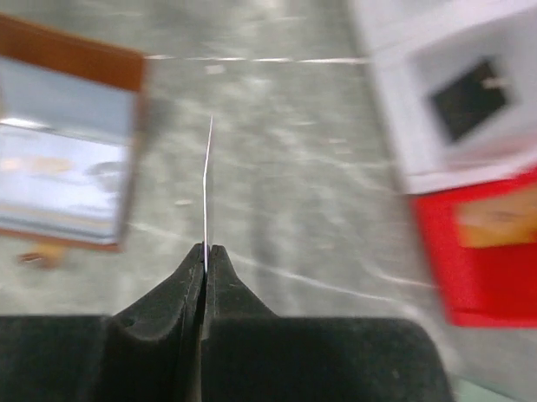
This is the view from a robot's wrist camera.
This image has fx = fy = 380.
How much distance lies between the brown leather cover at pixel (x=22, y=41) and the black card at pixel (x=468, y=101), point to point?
37.1 cm
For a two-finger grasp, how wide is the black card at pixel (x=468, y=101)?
5.0 cm
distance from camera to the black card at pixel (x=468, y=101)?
34.9 cm
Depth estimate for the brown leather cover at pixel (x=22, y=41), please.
22.3 cm
